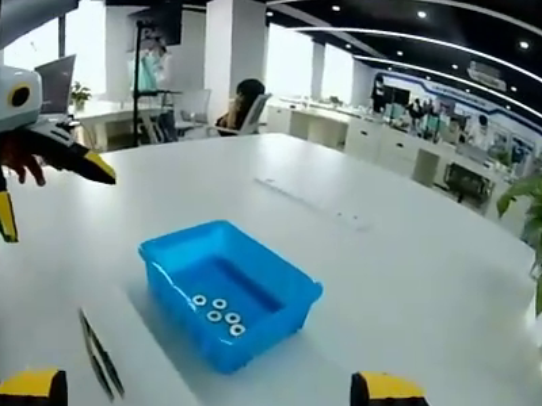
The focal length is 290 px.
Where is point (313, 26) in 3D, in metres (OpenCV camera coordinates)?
(1.033, -3.597, 5.013)

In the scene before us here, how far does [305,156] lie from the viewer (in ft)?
3.286

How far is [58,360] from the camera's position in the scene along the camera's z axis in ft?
0.579

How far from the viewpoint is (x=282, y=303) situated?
305 mm

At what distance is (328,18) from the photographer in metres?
4.839

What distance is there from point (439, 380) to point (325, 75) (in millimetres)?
6185

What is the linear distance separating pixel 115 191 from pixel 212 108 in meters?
3.787

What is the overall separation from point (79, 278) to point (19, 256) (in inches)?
5.13

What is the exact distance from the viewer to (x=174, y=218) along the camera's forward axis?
1.511ft

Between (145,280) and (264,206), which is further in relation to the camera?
(264,206)

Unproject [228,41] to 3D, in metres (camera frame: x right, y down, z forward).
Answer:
(-0.520, -2.513, 3.890)

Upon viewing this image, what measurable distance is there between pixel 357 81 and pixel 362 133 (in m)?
4.017

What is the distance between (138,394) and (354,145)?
2855mm

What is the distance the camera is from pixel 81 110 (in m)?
2.447

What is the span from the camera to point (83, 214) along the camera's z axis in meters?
0.432

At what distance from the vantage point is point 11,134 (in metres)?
0.203

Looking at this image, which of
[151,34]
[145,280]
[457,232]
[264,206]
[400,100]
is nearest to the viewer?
[145,280]

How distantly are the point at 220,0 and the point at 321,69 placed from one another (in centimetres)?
252.3

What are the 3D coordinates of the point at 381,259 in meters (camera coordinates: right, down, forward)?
(0.183, 0.084, 0.440)

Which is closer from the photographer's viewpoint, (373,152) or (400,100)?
(373,152)

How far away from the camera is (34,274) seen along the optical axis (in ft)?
0.890

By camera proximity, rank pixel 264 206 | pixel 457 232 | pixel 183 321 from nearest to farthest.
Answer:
1. pixel 183 321
2. pixel 264 206
3. pixel 457 232
